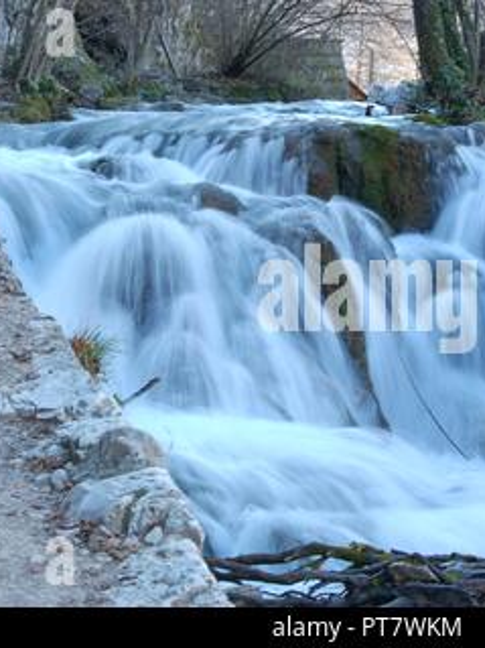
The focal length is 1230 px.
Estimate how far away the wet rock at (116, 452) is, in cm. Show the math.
Opposite edges: (71, 461), (157, 442)
Real span ~ 35.8 cm
Span in the image = sqrt((157 - 71)**2 + (461 - 442)**2) = 88 px
Distance = focal length * real span / span in the image = 1230 * 35.8 / 88 = 500.4 cm
